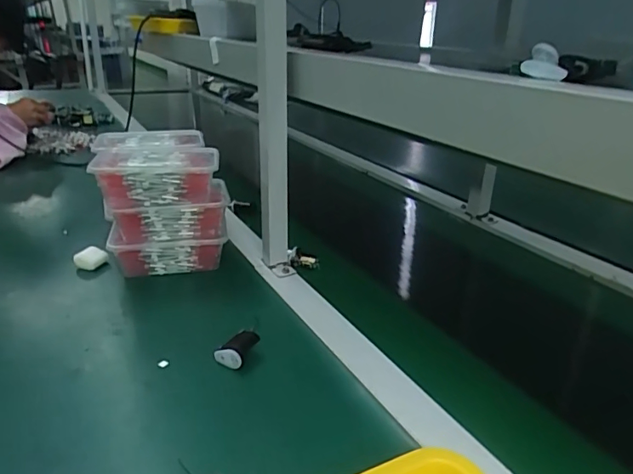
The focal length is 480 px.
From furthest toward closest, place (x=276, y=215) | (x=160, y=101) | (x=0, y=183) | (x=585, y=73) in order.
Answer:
(x=160, y=101)
(x=0, y=183)
(x=276, y=215)
(x=585, y=73)

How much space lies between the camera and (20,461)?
0.417 m

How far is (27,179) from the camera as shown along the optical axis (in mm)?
1090

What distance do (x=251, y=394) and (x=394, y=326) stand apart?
33.2cm

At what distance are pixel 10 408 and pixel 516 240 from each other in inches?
30.86

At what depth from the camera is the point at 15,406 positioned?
0.477 metres

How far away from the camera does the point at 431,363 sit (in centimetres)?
72.0

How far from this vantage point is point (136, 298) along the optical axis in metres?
0.647

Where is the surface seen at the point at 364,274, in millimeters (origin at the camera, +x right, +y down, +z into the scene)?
(80, 63, 809)

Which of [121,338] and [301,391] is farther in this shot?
[121,338]

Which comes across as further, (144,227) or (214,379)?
(144,227)

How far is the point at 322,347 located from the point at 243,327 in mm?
95

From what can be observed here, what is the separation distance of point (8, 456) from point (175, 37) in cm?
87.2

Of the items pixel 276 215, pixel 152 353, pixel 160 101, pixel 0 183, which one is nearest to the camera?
pixel 152 353

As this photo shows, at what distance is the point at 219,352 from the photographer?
526 millimetres

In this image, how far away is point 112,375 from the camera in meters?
0.514

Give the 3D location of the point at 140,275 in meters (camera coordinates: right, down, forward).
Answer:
(-0.252, 0.055, 0.695)

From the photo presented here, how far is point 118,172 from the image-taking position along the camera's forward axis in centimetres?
63.0

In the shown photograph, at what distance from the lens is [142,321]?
1.973ft

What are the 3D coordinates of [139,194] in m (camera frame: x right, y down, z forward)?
(-0.232, -0.056, 0.634)

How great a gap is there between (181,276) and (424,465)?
442 millimetres

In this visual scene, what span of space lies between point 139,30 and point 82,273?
738 mm

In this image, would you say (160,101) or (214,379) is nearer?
(214,379)
